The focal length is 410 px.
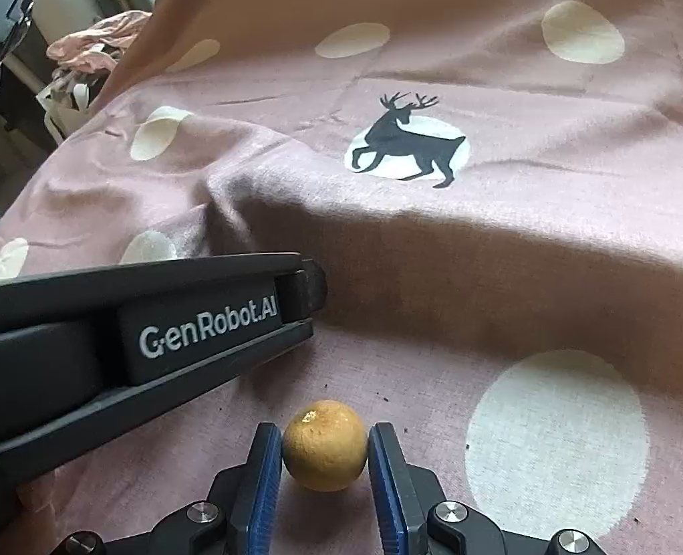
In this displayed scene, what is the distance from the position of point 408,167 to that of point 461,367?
11.2 centimetres

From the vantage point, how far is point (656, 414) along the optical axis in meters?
0.11

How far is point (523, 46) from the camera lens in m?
0.25

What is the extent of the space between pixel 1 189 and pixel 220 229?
211.9 cm

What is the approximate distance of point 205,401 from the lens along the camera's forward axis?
0.15m

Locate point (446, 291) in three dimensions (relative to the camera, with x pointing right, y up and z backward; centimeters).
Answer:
(3.8, -0.5, -14.5)

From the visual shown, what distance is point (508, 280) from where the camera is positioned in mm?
136

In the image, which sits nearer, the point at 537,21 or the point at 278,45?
the point at 537,21

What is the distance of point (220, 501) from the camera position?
7.9cm

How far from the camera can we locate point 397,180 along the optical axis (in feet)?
0.59

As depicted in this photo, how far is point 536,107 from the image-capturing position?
221 millimetres

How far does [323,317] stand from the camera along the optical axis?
163 mm

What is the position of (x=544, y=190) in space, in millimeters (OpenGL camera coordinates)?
(95, 43, -175)

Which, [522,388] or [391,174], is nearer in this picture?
[522,388]

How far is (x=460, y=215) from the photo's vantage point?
0.461 feet

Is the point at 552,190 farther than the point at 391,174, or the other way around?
the point at 391,174

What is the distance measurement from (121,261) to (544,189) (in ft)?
0.69

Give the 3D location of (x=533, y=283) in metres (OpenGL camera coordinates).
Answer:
(0.067, -0.001, -0.133)

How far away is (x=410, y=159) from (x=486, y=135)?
49mm

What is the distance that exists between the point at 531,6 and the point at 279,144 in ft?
0.81

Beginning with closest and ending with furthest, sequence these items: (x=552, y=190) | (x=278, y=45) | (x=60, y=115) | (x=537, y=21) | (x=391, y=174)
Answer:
(x=552, y=190), (x=391, y=174), (x=537, y=21), (x=278, y=45), (x=60, y=115)

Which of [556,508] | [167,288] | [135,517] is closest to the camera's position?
[167,288]

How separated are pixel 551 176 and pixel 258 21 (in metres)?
0.36
